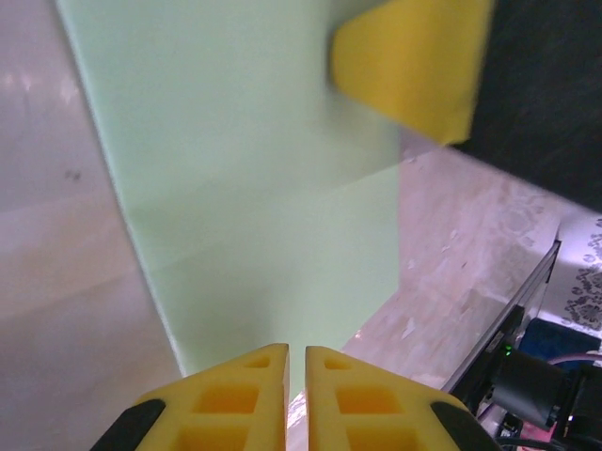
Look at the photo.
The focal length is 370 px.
the paper at column 256, row 178 left-right relation to gripper	Left
gripper-frame vertical shift to the paper at column 256, row 178	1.7 in up
range to the paper at column 256, row 178	3.5 in
